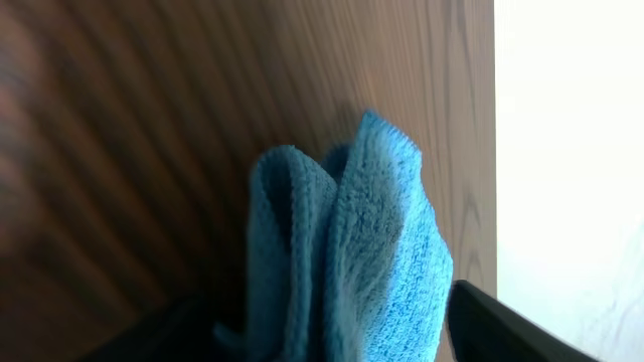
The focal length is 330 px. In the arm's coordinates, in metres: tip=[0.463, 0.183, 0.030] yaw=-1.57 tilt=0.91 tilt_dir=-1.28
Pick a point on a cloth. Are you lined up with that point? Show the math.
Cloth: pixel (349, 259)
Going straight down, the gripper lands at: (238, 257)
Offset right in the image ≈ 0.013 m
Offset up in the image ≈ 0.007 m
Image right, in the arm's axes = (cos(yaw), sin(yaw)) = (cos(-1.57), sin(-1.57)) = (0.001, -1.000)
Image up, in the arm's axes = (-sin(yaw), cos(yaw)) = (1.000, 0.001)
Move = offset right * image right + offset up * image up = 0.013 * (0.001, -1.000) + 0.007 * (1.000, 0.001) = (0.007, -0.013) m
New position = tip + move = (0.463, 0.183) + (0.007, -0.013) = (0.470, 0.170) m
Distance to move = sqrt(0.007^2 + (-0.013)^2) = 0.015 m
Lined up (within 0.02 m)? 0.015 < 0.02, so yes
